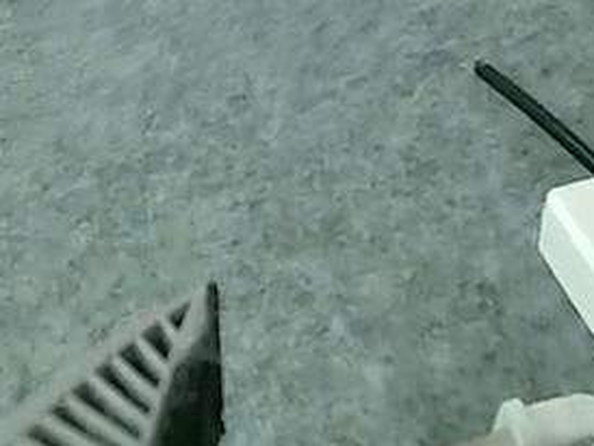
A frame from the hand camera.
How far into the scene is the surface at (482,44), counting from the camera? I need it in centimeters. No need to be exact. Just the number.
Answer:
29
How far into the scene is the surface at (495,345), counting from the camera? I need it in centimeters. No need to be exact. Just the number.
Answer:
23
How far into the scene is the surface at (176,174), counting from the camera? I need it in centimeters. No need to be exact. Just the number.
Answer:
30
